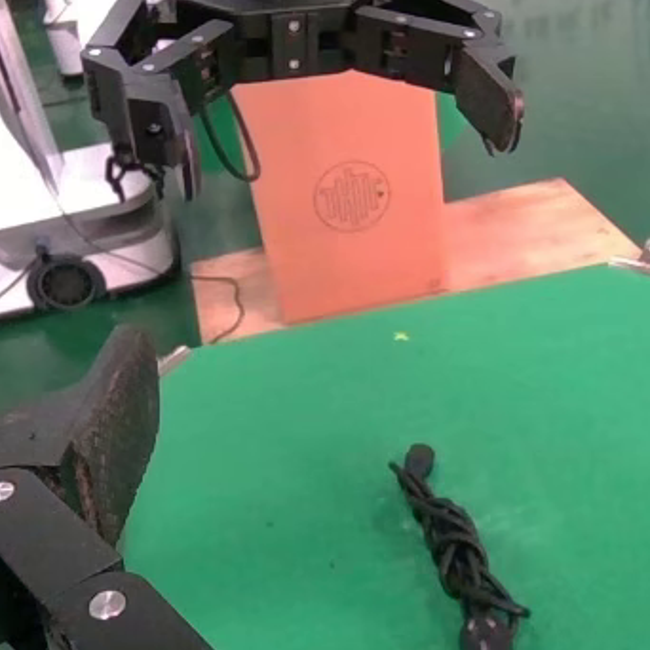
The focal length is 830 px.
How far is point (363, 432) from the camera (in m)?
0.710
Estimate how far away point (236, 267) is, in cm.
197.8
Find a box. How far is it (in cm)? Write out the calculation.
Position in the image: (343, 128)
Endpoints: (255, 206), (440, 173)
Size in pixels = √((440 - 255)² + (206 - 173)²) = 188 px
Actual size ≈ 34.9 cm
Depth = focal length × actual size / size in pixels = 830 × 34.9 / 188 = 154.1 cm
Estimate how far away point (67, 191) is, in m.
1.939
